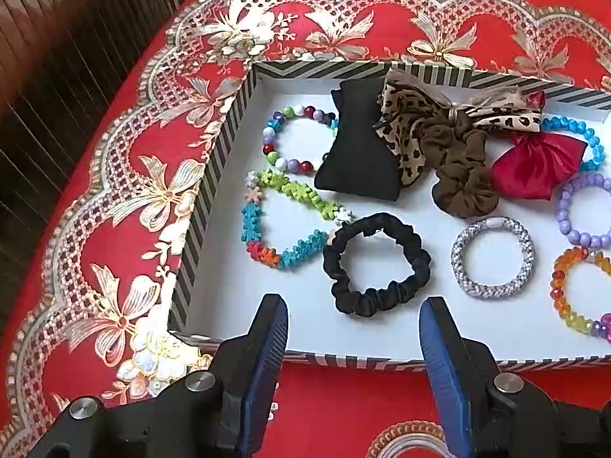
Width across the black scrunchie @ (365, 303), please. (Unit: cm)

5.8 centimeters.

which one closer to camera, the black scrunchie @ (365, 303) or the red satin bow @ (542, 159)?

The black scrunchie.

